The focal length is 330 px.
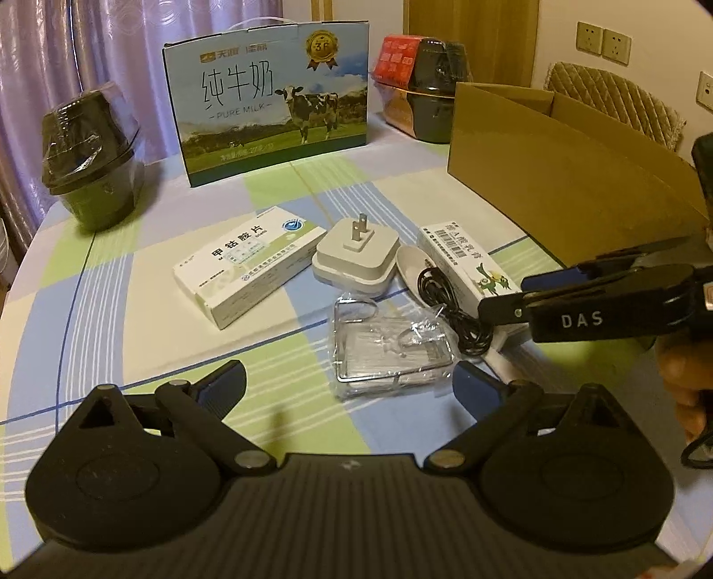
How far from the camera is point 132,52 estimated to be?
822 millimetres

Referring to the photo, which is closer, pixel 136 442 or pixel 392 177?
pixel 136 442

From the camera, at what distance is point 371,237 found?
27.4 centimetres

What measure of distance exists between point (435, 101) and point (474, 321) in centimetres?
38.2

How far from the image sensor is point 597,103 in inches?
23.50

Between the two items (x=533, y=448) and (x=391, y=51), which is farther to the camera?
(x=391, y=51)

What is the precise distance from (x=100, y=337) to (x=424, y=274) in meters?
0.286

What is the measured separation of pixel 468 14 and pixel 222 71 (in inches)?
24.79

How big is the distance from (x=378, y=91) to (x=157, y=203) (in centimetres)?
42.4

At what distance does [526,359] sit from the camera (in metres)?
0.216

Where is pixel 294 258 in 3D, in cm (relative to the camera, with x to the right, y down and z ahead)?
(-4.7, -2.1, 27.1)

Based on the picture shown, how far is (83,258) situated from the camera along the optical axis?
305 mm

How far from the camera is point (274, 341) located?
23.5 cm

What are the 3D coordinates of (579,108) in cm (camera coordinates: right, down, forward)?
(34.6, -26.6, 36.5)

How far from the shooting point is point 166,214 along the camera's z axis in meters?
0.365

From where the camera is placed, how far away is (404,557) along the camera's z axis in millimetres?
36

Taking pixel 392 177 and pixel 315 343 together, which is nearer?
pixel 315 343
